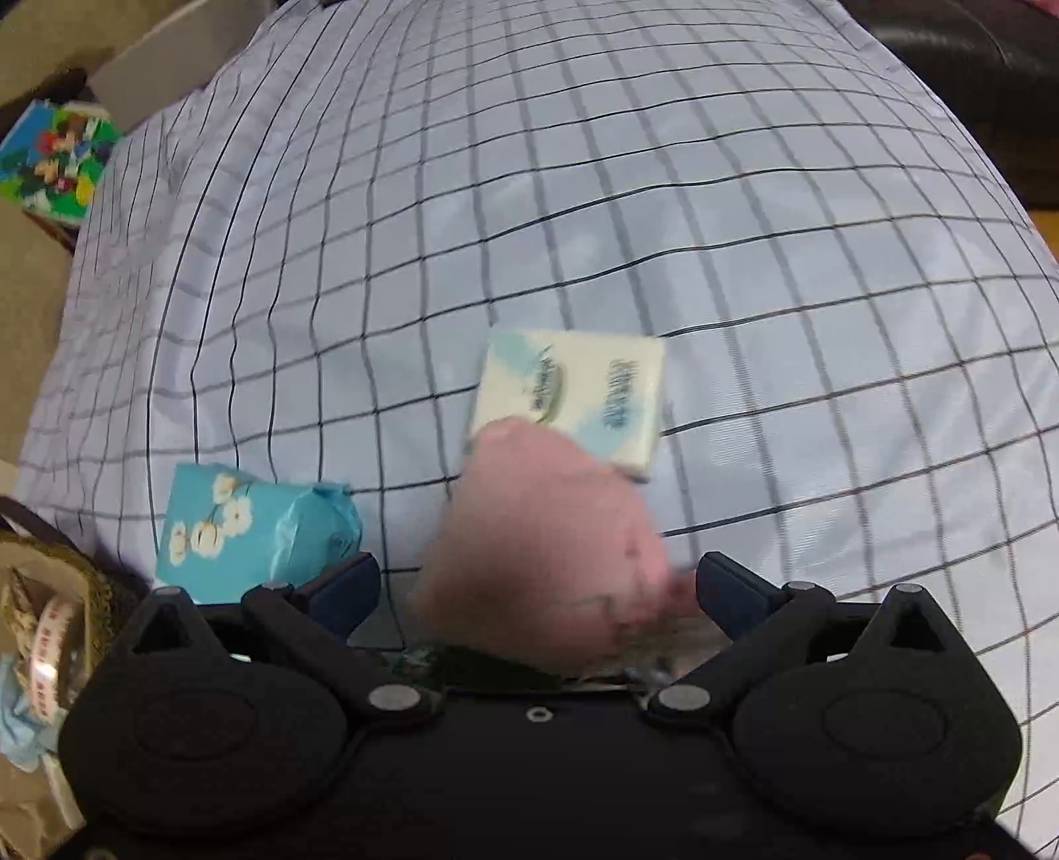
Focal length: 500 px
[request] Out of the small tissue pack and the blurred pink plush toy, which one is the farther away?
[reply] the small tissue pack
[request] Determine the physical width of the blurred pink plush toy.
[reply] 8.6cm
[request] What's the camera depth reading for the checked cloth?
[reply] 20.5cm
